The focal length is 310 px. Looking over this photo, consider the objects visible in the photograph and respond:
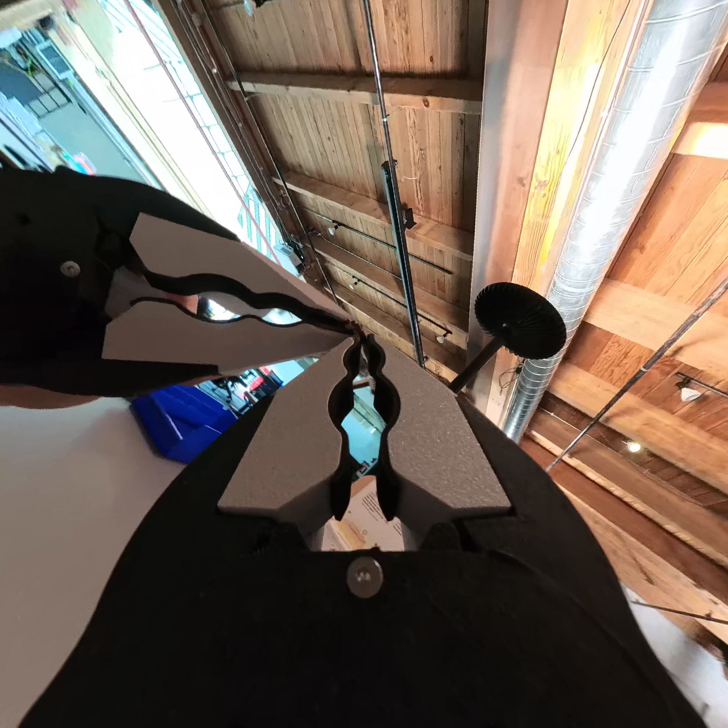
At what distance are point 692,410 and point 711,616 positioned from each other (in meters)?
4.086

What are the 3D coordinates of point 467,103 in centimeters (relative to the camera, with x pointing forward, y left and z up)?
(208.6, -70.6, 177.8)

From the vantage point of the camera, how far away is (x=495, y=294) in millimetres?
1281

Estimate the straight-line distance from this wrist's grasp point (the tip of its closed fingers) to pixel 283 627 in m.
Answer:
0.121

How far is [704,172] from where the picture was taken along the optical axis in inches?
66.59

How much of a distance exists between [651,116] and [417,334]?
12.476 feet

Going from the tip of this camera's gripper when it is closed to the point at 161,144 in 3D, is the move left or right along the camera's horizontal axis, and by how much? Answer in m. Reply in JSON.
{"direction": "left", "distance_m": 3.219}

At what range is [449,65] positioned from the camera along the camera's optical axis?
2.273 meters

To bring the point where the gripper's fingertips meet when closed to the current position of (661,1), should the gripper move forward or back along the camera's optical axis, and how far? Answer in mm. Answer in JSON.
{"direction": "forward", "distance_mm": 809}

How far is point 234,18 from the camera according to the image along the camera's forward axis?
11.635ft

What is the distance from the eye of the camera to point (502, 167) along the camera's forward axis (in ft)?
6.030

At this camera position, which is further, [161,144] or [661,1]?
[161,144]

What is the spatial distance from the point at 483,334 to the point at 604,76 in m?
1.703

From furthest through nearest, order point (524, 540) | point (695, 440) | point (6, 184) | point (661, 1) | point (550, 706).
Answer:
point (695, 440) → point (661, 1) → point (6, 184) → point (524, 540) → point (550, 706)

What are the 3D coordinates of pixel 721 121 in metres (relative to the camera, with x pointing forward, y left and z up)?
(1.314, -1.538, 1.044)

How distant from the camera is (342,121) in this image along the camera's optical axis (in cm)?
344.1

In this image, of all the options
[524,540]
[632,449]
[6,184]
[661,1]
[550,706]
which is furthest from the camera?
[632,449]

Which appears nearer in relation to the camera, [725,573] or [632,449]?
[632,449]

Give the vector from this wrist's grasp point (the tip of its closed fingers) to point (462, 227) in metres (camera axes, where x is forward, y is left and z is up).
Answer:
(3.075, -1.044, 1.430)

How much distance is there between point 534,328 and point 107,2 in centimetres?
650.7

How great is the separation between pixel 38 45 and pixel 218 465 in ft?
22.572

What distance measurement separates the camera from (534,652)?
4.2 centimetres

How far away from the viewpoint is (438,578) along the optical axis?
49mm

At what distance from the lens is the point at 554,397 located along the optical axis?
4.123 metres

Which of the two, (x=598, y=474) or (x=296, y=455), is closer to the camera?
(x=296, y=455)

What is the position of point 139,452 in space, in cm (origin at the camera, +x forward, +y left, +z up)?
(57.1, 42.0, -16.6)

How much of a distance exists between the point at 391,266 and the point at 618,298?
10.212ft
